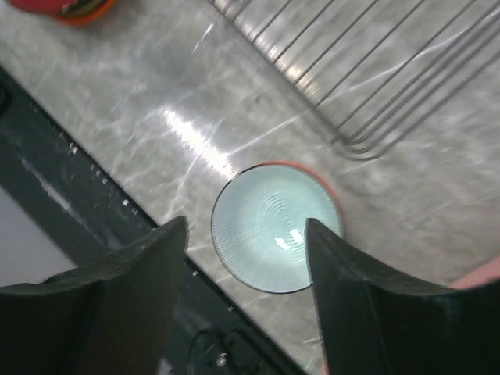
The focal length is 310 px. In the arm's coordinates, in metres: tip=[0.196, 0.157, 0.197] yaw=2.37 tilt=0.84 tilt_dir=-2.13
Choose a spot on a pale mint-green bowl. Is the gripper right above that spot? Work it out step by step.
Pale mint-green bowl: at (262, 208)
Spot straight below the gripper: (288, 196)
Gap right in the picture ~ -0.023 m
Gap up in the picture ~ -0.012 m
Picture right, in the arm's axes = (cos(yaw), sin(yaw)) = (cos(2.37), sin(2.37)) = (-0.717, 0.697)
Picture up, in the arm's axes = (-sin(yaw), cos(yaw)) = (-0.697, -0.717)
Move = gap right * picture right + gap up * picture up = -0.023 * (-0.717, 0.697) + (-0.012) * (-0.697, -0.717) = (0.025, -0.007) m
New position = tip + move = (0.196, 0.157) + (0.025, -0.007) = (0.221, 0.150) m
Length of the move = sqrt(0.025**2 + (-0.007)**2) = 0.026 m
Lined up (within 0.02 m)? 0.026 >= 0.02, so no
